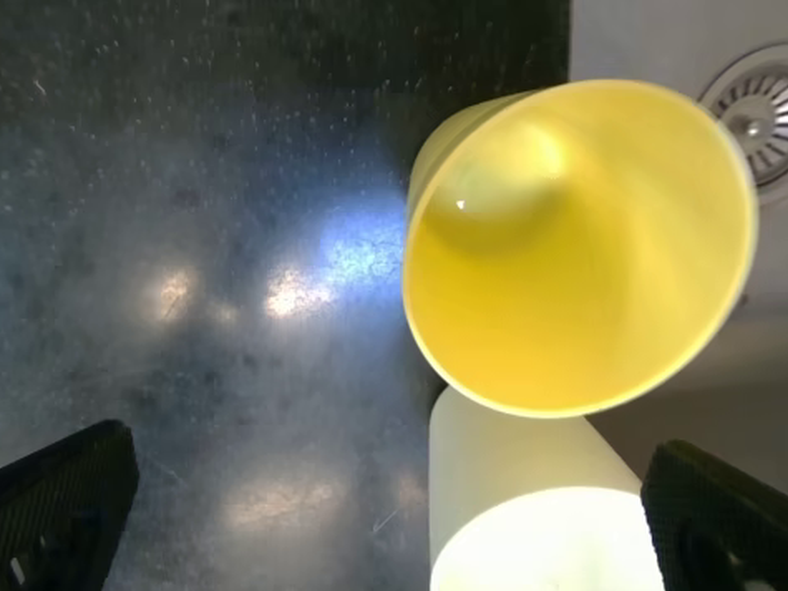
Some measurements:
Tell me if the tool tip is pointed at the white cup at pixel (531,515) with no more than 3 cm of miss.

no

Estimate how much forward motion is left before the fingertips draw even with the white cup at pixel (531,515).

The white cup at pixel (531,515) is 35 mm ahead.

